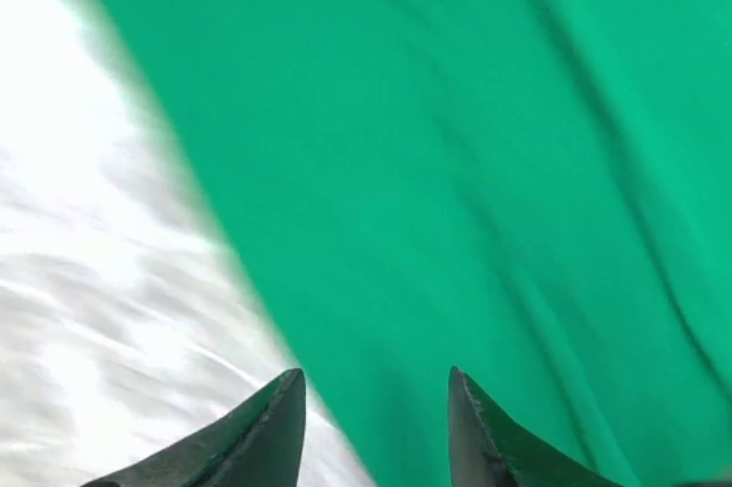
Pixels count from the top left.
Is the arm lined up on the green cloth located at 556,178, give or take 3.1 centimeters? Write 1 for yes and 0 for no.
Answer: 0
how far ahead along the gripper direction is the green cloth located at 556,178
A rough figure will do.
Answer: approx. 11 centimeters
